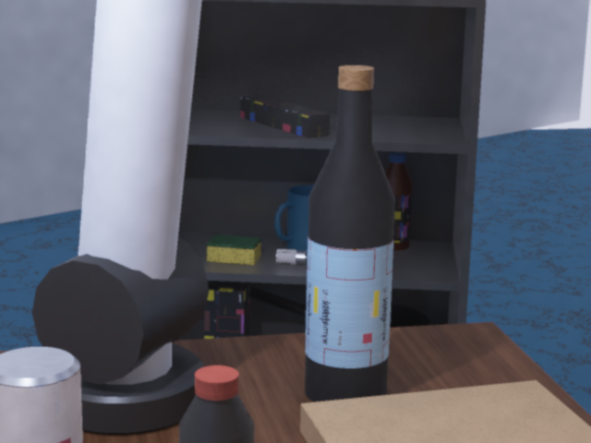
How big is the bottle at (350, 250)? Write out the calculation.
Physical span: about 29.4 cm
Endpoints: (346, 398), (355, 66)
Span in the image = sqrt((355 - 346)^2 + (398 - 66)^2) = 332 px
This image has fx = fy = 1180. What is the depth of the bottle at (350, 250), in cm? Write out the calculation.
Distance = focal length * physical span / span in the image = 1180 * 29.4 / 332 = 104.5 cm
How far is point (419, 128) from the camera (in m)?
2.027
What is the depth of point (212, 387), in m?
0.796
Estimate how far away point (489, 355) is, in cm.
118.0
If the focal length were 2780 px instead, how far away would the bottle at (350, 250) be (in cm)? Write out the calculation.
Distance = focal length * physical span / span in the image = 2780 * 29.4 / 332 = 246.2 cm
